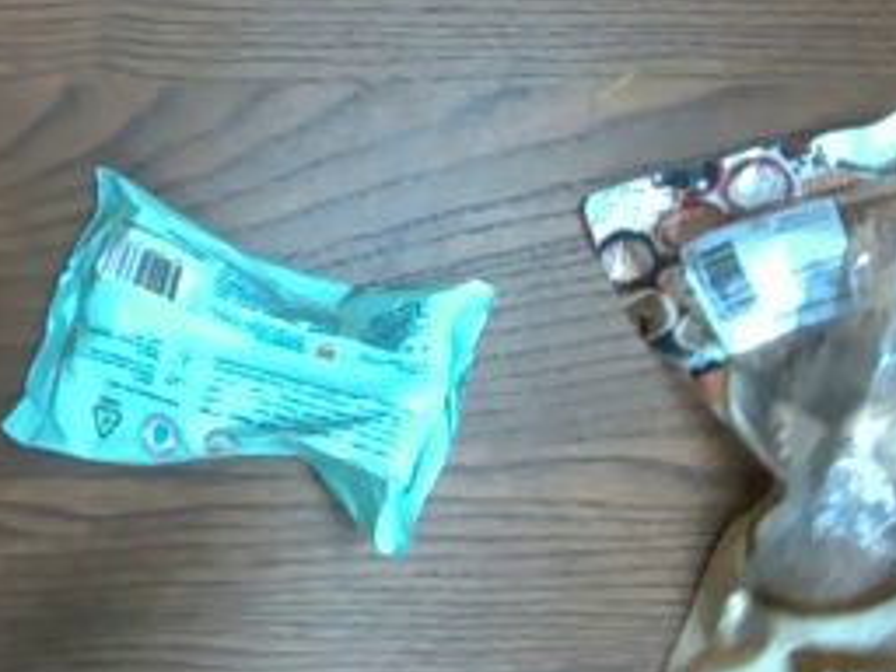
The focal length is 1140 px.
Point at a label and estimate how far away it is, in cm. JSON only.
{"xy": [768, 260], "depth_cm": 38.9}
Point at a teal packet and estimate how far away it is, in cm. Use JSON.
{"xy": [218, 358], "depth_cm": 32.7}
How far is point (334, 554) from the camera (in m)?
0.359
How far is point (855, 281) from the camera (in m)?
0.394
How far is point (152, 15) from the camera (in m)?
0.363
